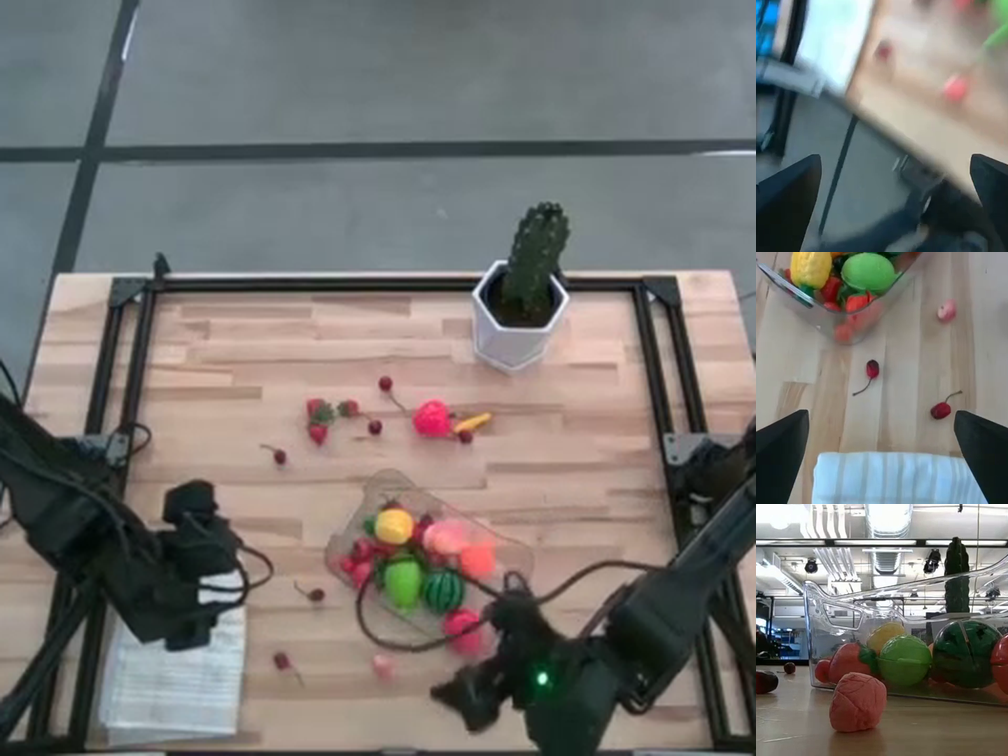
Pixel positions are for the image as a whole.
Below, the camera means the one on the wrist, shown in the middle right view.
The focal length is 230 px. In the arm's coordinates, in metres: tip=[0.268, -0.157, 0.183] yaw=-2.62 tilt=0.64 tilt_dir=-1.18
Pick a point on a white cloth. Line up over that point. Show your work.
White cloth: at (895, 476)
Spot straight below the gripper: (857, 436)
Offset right in the picture ~ 0.041 m
Offset up in the picture ~ -0.043 m
Picture right, in the arm's axes = (cos(yaw), sin(yaw)) = (cos(-2.62), sin(-2.62)) = (-0.867, -0.498)
Picture up, in the arm's axes = (-sin(yaw), cos(yaw)) = (0.498, -0.867)
Move = offset right * picture right + offset up * picture up = 0.041 * (-0.867, -0.498) + (-0.043) * (0.498, -0.867) = (-0.057, 0.017) m
Goal = tip + move = (0.268, -0.157) + (-0.057, 0.017) = (0.211, -0.140) m
Distance to move = sqrt((-0.057)**2 + 0.017**2) = 0.059 m
Lined up before the move (within 0.02 m)? 0.059 >= 0.02, so no
